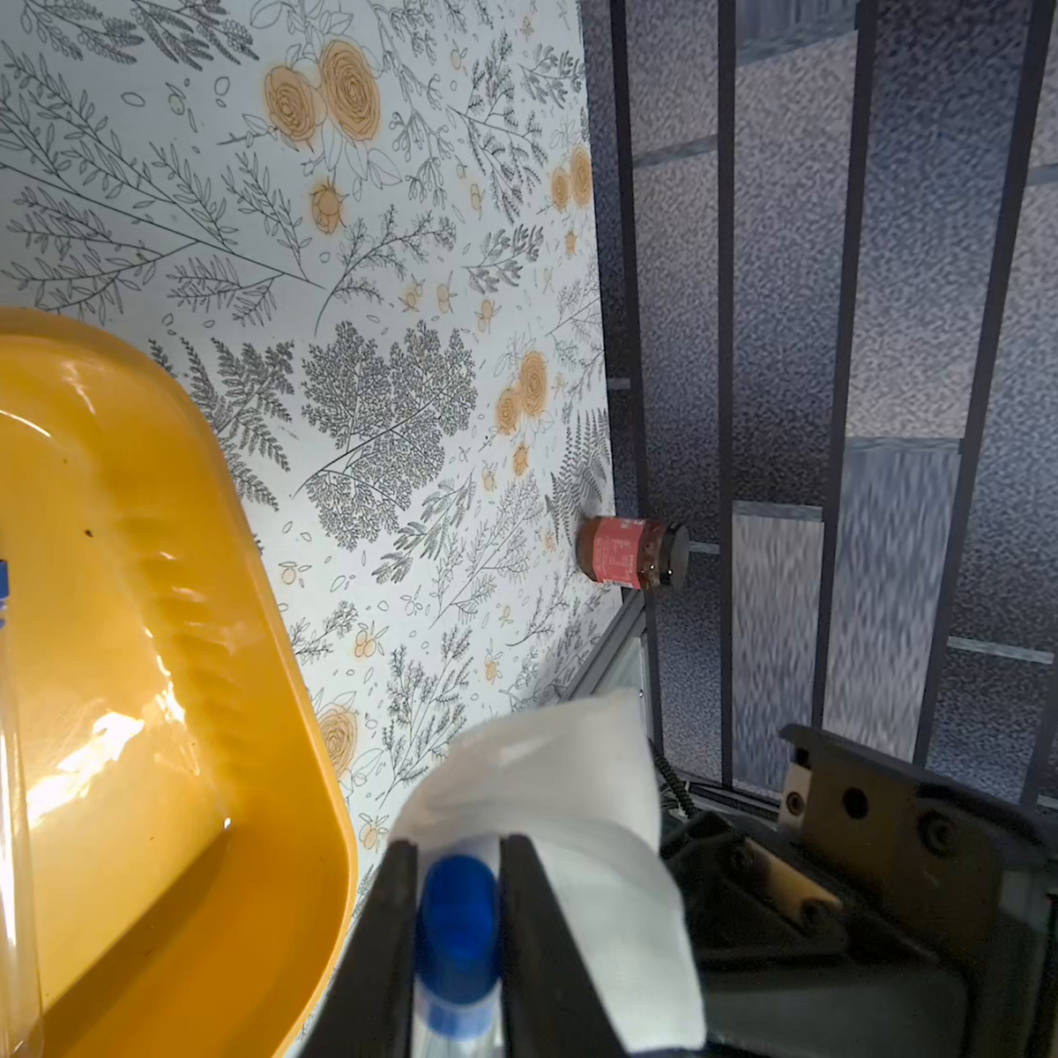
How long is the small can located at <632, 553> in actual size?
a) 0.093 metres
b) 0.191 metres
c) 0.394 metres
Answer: a)
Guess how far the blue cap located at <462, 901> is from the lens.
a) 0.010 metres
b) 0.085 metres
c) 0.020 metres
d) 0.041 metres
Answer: b)
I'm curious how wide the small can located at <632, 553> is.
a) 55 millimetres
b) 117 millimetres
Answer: a)
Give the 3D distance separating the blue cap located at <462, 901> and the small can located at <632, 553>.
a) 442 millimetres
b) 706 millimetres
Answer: a)
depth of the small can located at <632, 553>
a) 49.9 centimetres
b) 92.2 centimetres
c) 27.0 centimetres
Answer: a)
